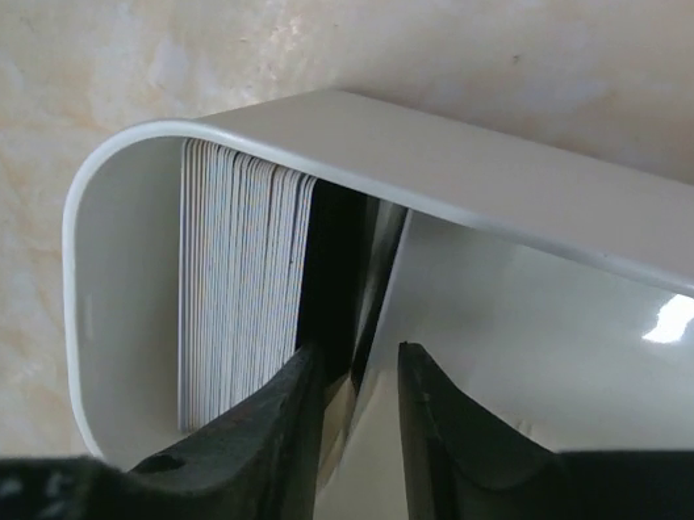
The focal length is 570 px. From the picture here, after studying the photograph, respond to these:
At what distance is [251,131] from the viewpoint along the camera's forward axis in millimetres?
109

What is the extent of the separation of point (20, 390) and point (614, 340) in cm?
26.0

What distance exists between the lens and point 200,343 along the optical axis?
144 mm

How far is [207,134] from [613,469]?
93mm

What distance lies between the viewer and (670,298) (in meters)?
0.158

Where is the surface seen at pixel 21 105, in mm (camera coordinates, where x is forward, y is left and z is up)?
(211, 117, 55)

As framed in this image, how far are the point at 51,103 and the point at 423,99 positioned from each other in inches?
5.25

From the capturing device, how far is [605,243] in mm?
91

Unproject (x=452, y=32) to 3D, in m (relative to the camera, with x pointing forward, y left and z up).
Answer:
(0.154, -0.029, 0.062)

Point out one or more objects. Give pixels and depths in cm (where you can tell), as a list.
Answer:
- white tray (505, 189): 10.7 cm
- thin card (377, 281)

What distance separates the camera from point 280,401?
99 mm

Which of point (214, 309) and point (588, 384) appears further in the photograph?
point (588, 384)

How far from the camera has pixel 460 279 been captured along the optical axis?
0.178m

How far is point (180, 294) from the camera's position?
138 millimetres

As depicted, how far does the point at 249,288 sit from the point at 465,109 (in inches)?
3.13

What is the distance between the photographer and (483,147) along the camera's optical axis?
5.35 inches

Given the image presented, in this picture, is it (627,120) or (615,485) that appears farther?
(627,120)

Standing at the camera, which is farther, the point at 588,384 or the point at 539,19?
the point at 588,384
